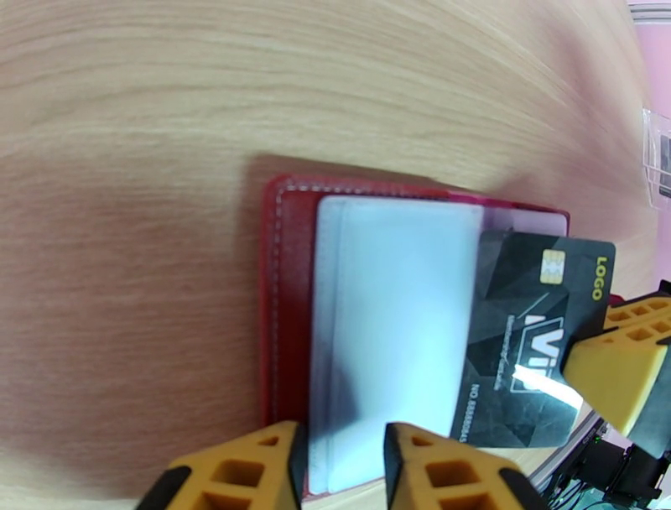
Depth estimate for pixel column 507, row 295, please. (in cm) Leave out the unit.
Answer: 11.0
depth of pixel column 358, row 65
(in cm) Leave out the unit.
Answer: 8.7
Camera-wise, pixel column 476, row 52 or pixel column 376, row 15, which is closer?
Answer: pixel column 376, row 15
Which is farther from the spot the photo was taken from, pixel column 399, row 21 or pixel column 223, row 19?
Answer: pixel column 399, row 21
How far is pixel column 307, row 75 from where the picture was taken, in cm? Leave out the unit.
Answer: 8.1
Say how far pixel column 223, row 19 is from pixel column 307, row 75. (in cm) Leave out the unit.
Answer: 2.7
